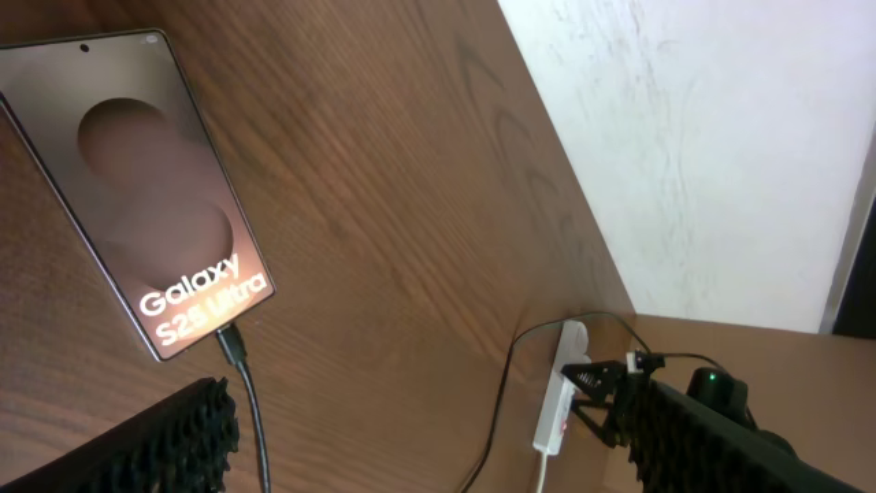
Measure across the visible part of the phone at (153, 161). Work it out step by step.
Physical size ≈ 7.7 cm
Edges: (68, 213), (205, 130)
Size in pixels = sqrt((205 - 68)^2 + (213 - 130)^2) = 160 px
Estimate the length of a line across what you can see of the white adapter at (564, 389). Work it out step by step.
Physical size ≈ 20.4 cm
Edges: (548, 453), (581, 323)
Size in pixels = sqrt((581 - 548)^2 + (453 - 323)^2) = 134 px
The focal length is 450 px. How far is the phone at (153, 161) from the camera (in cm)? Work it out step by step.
Depth = focal length * physical size / size in pixels = 450 * 7.7 / 160 = 21.7 cm
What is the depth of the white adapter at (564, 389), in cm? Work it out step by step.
Depth = focal length * physical size / size in pixels = 450 * 20.4 / 134 = 68.5 cm
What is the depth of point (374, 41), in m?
0.361
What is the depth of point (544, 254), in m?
0.654
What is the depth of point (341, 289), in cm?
34.9
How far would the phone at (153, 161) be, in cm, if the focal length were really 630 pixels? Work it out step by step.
Depth = focal length * physical size / size in pixels = 630 * 7.7 / 160 = 30.3 cm
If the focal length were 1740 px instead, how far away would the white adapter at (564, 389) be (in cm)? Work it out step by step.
Depth = focal length * physical size / size in pixels = 1740 * 20.4 / 134 = 264.9 cm
